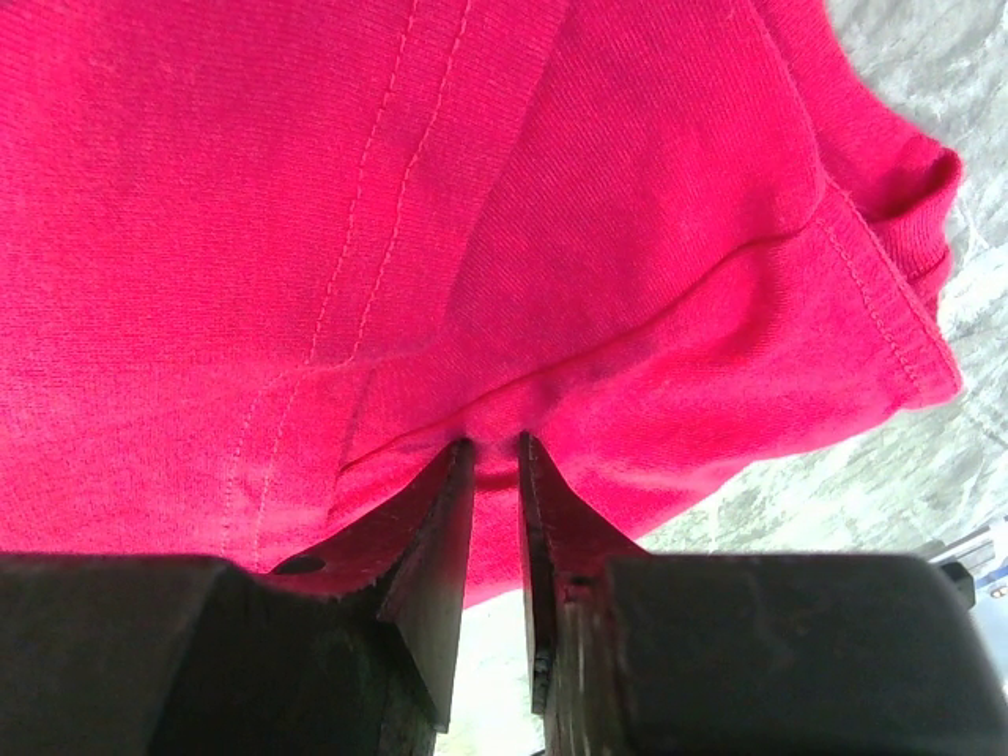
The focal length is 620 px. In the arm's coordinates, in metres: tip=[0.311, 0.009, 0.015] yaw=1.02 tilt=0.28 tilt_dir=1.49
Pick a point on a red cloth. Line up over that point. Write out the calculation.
Red cloth: at (320, 240)
Where the gripper would land: (494, 451)
Error right in the image ≈ -0.027 m
Error up in the image ≈ 0.062 m
Image right, in the arm's axes = (cos(yaw), sin(yaw)) = (cos(1.02), sin(1.02)) = (0.523, 0.852)
Image up, in the arm's axes = (-sin(yaw), cos(yaw)) = (-0.852, 0.523)
Move = error right × image right + error up × image up = -0.027 × (0.523, 0.852) + 0.062 × (-0.852, 0.523) = (-0.067, 0.009) m
Target = tip + move = (0.311, 0.009) + (-0.067, 0.009) = (0.244, 0.018) m
Distance to move = √((-0.067)² + 0.009²) = 0.068 m
Lined up before the move (within 0.02 m)? 0.068 ≥ 0.02, so no
